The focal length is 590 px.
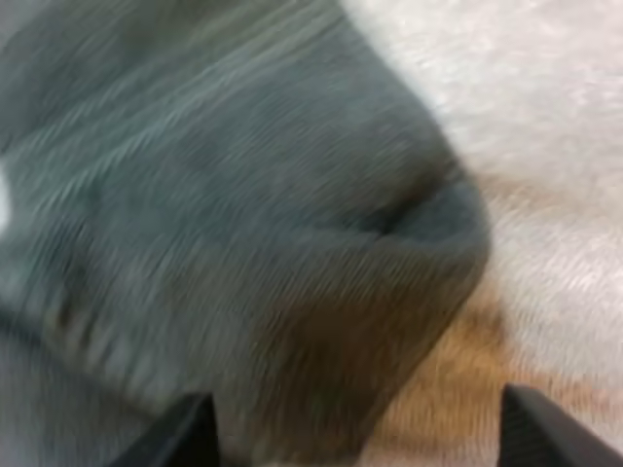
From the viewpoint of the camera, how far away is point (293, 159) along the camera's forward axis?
238mm

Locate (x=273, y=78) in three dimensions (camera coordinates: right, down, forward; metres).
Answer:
(-0.018, -0.065, 0.236)

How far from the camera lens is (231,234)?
0.235 m

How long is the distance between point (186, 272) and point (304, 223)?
50mm

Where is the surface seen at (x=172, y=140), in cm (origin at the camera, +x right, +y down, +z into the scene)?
(-5.7, -4.0, 23.4)

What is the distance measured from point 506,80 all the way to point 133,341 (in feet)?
0.579

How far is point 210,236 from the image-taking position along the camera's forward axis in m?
0.235

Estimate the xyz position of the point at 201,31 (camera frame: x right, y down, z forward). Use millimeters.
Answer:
(-46, -83, 234)

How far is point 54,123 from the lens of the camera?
0.763 ft

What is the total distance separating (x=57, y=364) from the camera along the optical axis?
192 millimetres

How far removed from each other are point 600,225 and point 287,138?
0.438 feet

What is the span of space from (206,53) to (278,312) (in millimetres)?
107

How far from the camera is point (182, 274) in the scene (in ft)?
0.764

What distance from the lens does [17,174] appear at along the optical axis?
0.230 metres

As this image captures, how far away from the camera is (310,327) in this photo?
0.775 feet

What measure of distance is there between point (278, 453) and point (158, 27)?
176 mm

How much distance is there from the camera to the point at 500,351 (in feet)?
0.804

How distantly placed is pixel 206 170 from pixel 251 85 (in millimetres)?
38
